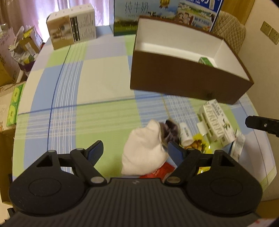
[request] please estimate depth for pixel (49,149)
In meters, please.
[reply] The camera is 0.233 meters from pixel (49,149).
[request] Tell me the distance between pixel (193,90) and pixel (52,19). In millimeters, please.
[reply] ~517 millimeters
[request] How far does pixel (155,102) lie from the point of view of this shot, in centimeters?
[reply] 32.3 centimeters from the camera.
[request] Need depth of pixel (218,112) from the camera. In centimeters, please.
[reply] It's about 29.2 centimeters away.
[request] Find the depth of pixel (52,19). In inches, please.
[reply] Depth: 11.7 inches.
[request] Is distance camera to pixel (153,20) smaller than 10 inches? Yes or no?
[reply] no
